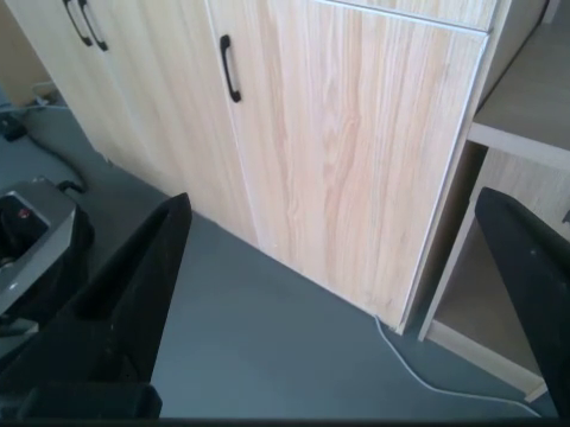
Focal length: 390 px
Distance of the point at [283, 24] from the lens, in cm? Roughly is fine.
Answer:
About 54 centimeters
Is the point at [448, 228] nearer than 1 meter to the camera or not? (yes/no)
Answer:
Yes
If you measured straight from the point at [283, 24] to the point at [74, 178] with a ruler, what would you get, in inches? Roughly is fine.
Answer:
About 43 inches
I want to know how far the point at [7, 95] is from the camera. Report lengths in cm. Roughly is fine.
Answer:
About 150 centimeters
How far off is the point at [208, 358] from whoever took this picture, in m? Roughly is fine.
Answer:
About 0.99 meters
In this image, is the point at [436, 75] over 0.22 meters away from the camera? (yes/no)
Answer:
Yes
